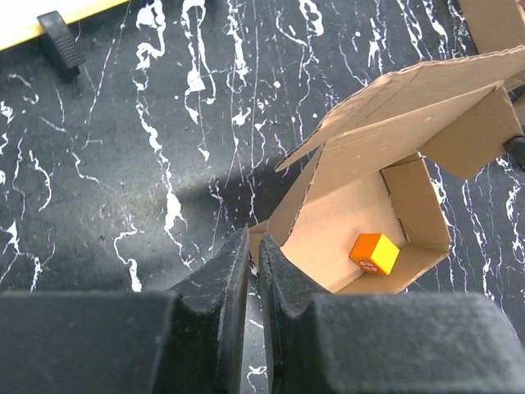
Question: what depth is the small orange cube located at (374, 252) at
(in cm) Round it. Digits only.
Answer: 29

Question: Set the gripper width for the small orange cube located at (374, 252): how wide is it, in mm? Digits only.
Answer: 39

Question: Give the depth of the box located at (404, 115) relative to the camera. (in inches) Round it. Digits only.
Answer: 6

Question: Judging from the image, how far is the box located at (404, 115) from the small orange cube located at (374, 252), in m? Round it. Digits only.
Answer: 0.16

